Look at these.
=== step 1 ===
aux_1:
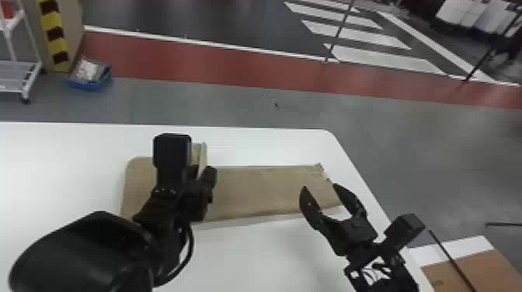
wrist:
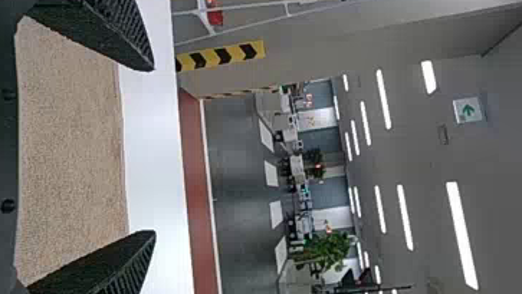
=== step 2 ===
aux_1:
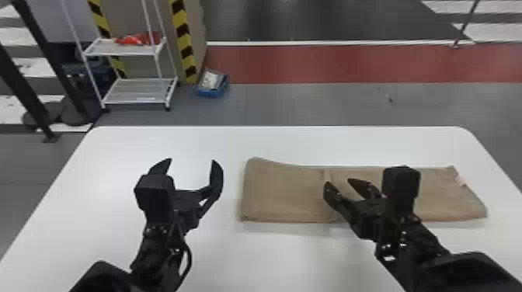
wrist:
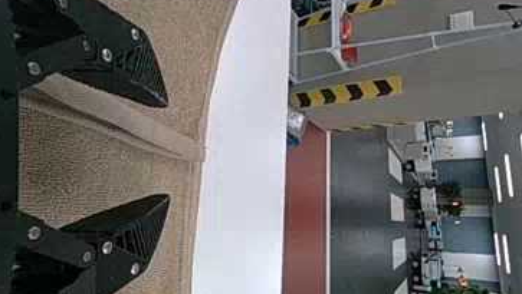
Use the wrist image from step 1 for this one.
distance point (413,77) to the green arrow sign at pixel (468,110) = 6.3 feet.
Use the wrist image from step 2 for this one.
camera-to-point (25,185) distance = 0.6 feet.
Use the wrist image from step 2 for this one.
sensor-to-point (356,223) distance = 12.7 feet.
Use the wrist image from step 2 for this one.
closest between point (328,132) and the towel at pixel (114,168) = The towel at pixel (114,168).
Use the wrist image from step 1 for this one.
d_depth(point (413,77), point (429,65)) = 2.1 feet.
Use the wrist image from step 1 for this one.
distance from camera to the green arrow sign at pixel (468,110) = 9.1 feet.
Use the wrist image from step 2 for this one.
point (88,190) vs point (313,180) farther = Point (313,180).
